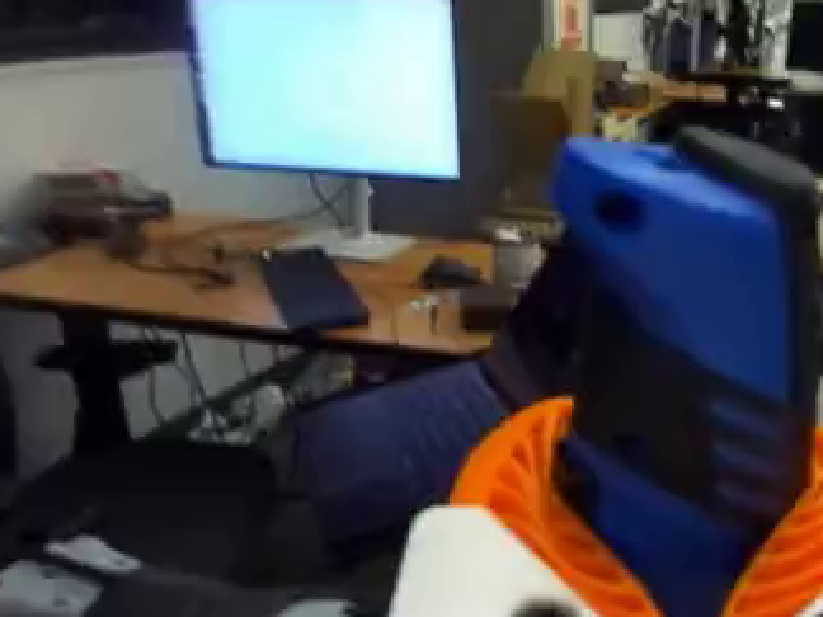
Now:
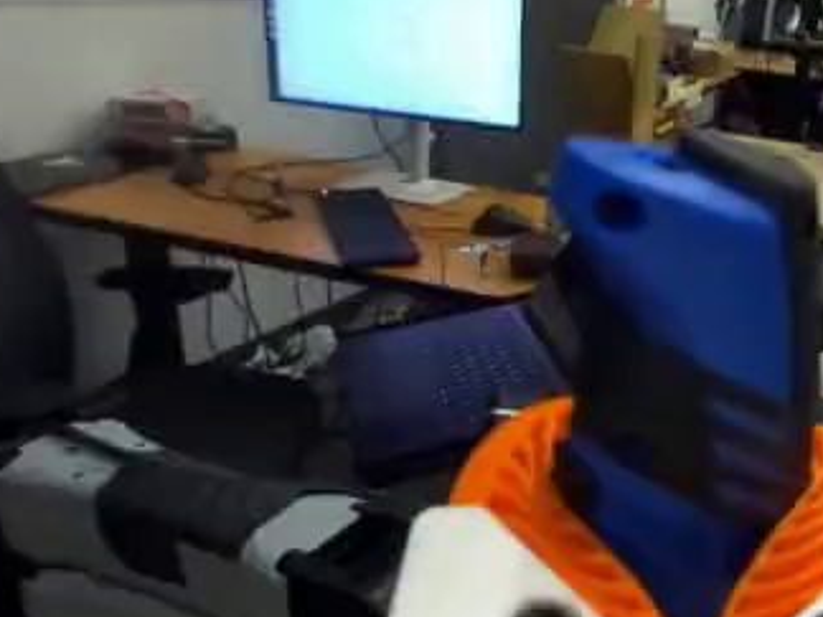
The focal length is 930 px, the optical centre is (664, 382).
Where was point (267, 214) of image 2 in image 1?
[208, 282]
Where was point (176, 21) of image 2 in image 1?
[100, 90]
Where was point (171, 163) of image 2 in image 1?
[105, 235]
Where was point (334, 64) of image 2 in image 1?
[266, 125]
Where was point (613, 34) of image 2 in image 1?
[545, 76]
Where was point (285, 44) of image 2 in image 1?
[215, 107]
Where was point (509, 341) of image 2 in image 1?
[466, 396]
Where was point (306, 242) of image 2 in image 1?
[250, 308]
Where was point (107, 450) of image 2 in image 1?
[88, 572]
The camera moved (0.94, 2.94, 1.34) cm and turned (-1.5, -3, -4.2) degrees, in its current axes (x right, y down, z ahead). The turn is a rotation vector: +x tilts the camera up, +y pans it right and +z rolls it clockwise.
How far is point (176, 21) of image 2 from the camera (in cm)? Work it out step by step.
Same point in image 1: (100, 90)
Lens distortion: small
With the camera's turn undone = (100, 90) rotated by (1.5, 3, 4.2) degrees = (183, 34)
Disparity in y = 34 - 21 = 13 px
Pixels from centre = 34 - 382 = -348 px
Depth = (focal length * move down - pixels from centre * move ahead) / disparity = (930 * 2.94 - (-348) * 1.34) / 13 = (2734.2 - (-466.32)) / 13 = 3200.52 / 13 = 246.2 cm
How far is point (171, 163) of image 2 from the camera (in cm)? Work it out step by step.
Same point in image 1: (105, 235)
Lens distortion: small
With the camera's turn undone = (105, 235) rotated by (1.5, 3, 4.2) degrees = (179, 177)
Disparity in y = 177 - 163 = 14 px
Pixels from centre = 177 - 382 = -205 px
Depth = (focal length * move down - pixels from centre * move ahead) / disparity = (930 * 2.94 - (-205) * 1.34) / 14 = (2734.2 - (-274.7)) / 14 = 3008.9 / 14 = 214.9 cm
